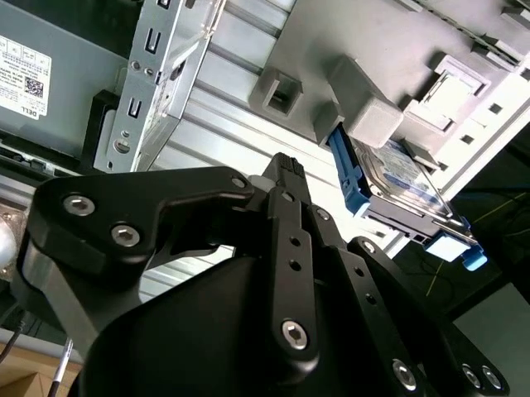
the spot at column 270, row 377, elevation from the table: 31.2 cm
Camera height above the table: 34.2 cm
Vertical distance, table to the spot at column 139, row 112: 17.2 cm
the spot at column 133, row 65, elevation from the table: 17.2 cm
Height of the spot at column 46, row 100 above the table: 16.0 cm
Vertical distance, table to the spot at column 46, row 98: 16.0 cm
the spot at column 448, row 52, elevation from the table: 0.0 cm
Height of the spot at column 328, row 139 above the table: 3.9 cm
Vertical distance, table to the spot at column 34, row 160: 17.0 cm
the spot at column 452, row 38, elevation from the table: 0.0 cm
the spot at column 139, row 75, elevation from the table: 17.2 cm
